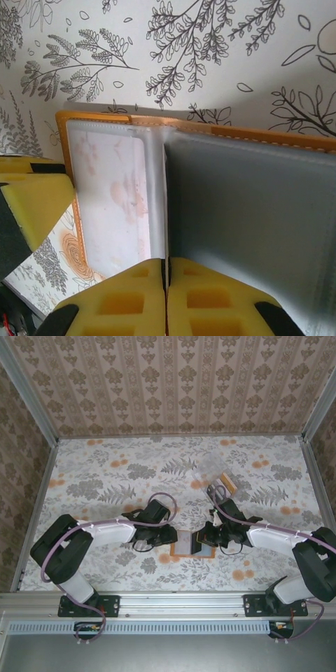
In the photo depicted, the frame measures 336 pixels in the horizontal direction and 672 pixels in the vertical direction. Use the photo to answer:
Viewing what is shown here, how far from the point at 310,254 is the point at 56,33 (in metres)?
0.155

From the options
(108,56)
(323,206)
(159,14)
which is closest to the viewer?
(323,206)

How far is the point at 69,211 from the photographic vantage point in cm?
19.1

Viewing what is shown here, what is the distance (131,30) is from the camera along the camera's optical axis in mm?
113

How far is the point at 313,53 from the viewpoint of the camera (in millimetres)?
76

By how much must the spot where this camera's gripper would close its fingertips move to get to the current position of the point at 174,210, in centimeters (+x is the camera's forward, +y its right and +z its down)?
(2.1, 0.3, -1.8)

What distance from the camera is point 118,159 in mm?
126

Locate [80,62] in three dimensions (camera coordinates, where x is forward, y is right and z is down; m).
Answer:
(0.139, -0.045, -0.054)

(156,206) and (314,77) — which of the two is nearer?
(314,77)

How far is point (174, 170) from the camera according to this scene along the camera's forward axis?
0.357 ft

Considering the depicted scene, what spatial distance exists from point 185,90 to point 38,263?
243 millimetres

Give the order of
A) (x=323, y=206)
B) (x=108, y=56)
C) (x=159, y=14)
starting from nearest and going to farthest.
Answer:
(x=323, y=206), (x=159, y=14), (x=108, y=56)

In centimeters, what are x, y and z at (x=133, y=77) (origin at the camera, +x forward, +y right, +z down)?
(11.9, -1.5, -4.0)

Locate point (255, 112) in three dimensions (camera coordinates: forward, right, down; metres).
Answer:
(0.091, 0.029, -0.018)

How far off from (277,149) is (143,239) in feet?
0.248

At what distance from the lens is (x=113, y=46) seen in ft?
0.398

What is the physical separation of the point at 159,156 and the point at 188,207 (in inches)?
0.92

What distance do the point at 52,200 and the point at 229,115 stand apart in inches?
3.93

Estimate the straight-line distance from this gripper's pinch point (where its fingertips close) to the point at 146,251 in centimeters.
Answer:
3.8

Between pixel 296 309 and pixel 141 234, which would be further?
pixel 141 234

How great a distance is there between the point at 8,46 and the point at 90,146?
0.355ft

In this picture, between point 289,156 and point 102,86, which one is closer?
point 289,156

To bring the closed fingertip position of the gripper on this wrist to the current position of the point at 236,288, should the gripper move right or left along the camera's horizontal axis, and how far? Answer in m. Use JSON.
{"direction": "right", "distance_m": 0.018}

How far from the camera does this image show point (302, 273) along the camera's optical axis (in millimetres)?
84

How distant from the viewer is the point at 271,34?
81 millimetres

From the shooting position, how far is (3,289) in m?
0.367

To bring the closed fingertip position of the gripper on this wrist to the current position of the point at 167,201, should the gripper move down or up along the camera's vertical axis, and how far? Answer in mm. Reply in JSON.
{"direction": "up", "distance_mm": 22}
